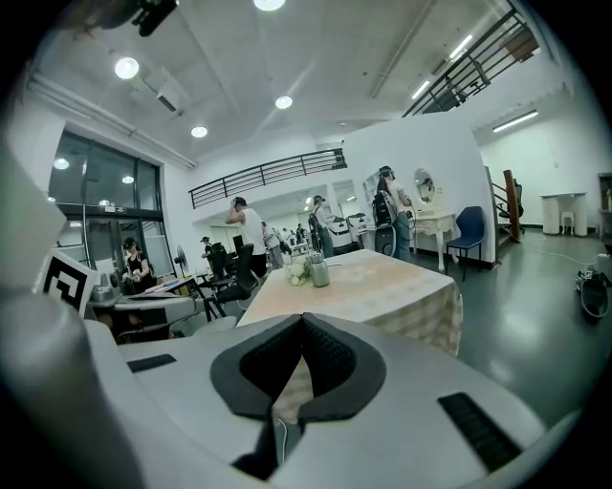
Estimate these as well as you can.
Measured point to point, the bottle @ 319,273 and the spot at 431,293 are 0.39 metres apart.
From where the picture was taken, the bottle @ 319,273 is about 0.57 metres away.
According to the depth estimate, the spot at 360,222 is 4.03 metres from the camera.
